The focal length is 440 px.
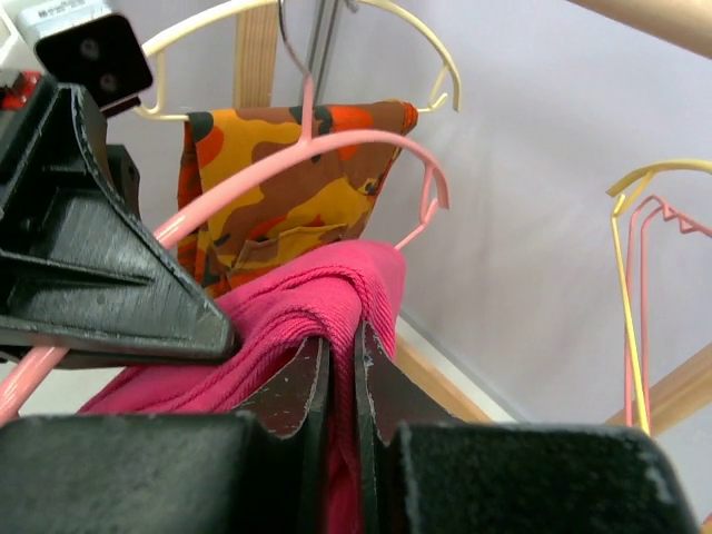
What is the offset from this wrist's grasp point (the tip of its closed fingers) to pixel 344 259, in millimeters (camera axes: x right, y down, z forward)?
(0, -24, 4)

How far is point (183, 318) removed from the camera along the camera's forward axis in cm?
14.5

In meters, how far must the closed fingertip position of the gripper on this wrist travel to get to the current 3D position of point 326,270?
0.02

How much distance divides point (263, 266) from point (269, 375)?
361mm

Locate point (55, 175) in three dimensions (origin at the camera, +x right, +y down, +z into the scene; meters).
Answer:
(-0.111, -0.035, 0.159)

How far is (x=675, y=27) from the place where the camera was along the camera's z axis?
0.753ft

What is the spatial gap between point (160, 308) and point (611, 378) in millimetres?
642

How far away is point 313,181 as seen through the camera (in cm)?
45.9

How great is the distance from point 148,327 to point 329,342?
0.218ft

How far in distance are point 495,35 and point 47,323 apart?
1.941 ft

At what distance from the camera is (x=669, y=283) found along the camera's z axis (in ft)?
1.70

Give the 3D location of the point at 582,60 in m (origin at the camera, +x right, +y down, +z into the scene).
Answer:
(0.262, -0.244, 0.499)

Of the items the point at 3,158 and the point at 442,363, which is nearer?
the point at 3,158

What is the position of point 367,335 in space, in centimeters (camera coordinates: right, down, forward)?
(0.3, 1.8, 12.5)

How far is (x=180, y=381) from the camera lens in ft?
0.52

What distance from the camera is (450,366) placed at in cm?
76.6

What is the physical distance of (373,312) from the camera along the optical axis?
144 millimetres

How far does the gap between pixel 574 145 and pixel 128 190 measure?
20.34 inches

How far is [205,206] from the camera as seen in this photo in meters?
0.18

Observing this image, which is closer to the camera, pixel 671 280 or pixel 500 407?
pixel 671 280

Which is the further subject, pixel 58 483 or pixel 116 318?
pixel 116 318

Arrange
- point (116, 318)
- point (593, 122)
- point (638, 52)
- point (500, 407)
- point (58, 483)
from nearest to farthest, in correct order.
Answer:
point (58, 483) → point (116, 318) → point (638, 52) → point (593, 122) → point (500, 407)

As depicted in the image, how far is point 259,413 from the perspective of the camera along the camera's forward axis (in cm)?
7.4

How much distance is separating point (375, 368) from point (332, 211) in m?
0.41

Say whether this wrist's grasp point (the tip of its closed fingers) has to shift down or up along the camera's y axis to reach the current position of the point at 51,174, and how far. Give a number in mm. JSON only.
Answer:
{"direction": "up", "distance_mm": 56}

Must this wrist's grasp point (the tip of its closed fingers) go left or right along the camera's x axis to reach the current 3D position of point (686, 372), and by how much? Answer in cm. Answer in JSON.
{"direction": "right", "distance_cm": 22.2}

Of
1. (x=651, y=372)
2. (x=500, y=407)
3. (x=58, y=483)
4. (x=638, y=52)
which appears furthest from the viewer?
(x=500, y=407)
